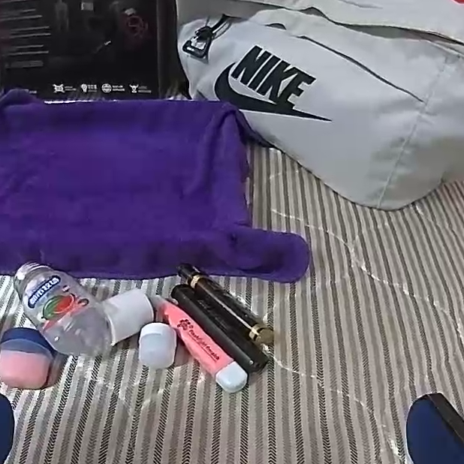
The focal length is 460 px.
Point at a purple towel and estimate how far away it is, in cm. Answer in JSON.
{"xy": [132, 190], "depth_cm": 40.8}
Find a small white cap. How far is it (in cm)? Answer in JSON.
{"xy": [128, 312], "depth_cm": 28.8}
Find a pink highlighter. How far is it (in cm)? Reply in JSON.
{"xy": [224, 369], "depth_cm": 27.7}
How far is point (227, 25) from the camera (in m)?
0.452
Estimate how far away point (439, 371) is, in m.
0.287
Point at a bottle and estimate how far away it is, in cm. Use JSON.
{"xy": [78, 326], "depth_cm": 26.6}
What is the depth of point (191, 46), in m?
0.471
